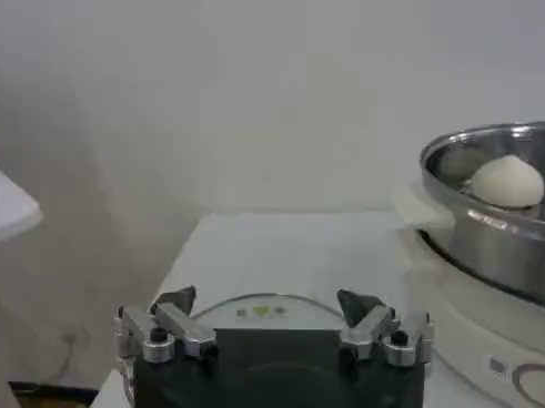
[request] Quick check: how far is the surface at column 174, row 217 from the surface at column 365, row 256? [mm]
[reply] approximately 456 millimeters
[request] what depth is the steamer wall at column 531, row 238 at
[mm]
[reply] approximately 292 millimeters
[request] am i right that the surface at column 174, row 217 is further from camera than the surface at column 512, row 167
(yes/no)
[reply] yes
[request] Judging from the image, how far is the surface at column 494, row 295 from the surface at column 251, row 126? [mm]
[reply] approximately 524 millimeters
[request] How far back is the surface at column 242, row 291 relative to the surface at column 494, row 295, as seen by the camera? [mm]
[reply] approximately 250 millimeters
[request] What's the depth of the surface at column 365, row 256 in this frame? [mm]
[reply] approximately 637 millimeters
